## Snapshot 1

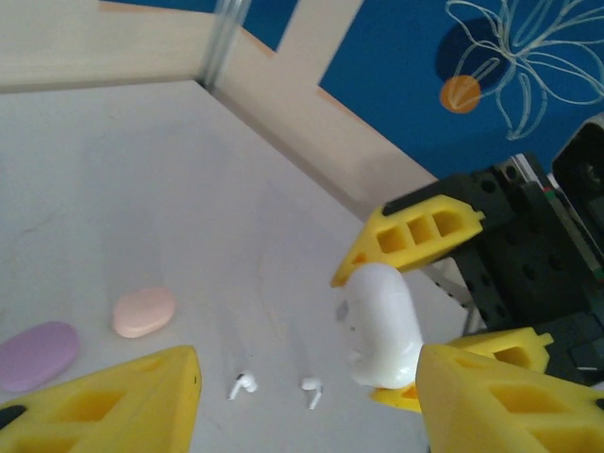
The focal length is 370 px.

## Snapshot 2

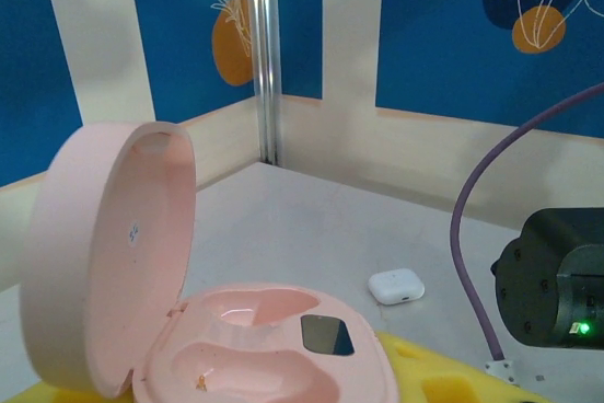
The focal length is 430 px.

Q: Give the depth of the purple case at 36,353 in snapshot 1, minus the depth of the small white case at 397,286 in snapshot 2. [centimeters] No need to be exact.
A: -20 centimetres
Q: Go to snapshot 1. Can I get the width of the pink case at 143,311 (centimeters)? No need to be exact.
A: Approximately 4 centimetres
